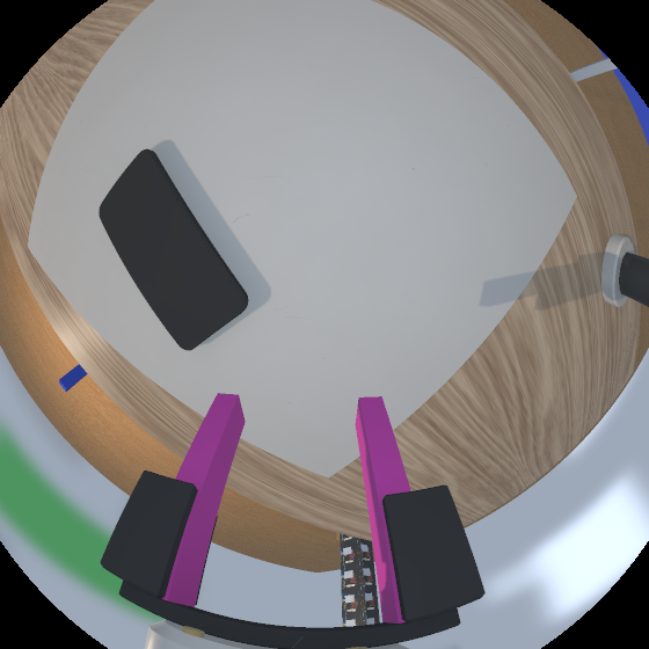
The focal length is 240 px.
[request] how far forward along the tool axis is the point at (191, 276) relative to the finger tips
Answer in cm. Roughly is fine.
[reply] about 6 cm
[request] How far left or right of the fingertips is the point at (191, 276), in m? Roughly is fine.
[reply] 0.08 m to the left
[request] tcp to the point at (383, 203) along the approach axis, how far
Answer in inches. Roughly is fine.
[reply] about 3 in
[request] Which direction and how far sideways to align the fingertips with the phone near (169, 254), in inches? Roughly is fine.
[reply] 4 in to the left
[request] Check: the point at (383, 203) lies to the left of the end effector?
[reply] no
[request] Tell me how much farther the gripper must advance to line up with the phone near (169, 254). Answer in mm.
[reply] about 65 mm
